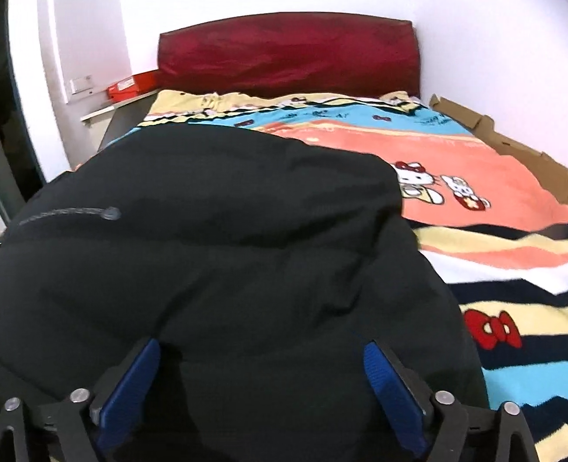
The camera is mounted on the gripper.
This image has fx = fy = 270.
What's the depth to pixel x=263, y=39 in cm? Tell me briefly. Seen from the camera, pixel x=263, y=39 lies at a depth of 116.1cm.
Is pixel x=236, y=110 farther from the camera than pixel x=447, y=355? yes
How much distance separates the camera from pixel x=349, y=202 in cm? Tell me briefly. The distance from the camera to pixel x=349, y=202 is 17.4cm.
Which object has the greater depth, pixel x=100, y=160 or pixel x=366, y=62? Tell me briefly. Between pixel x=100, y=160 and pixel x=366, y=62, the one lying at greater depth is pixel x=366, y=62.
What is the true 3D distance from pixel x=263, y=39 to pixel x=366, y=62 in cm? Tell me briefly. The Euclidean distance from pixel x=263, y=39 to pixel x=366, y=62 measures 54.3cm.
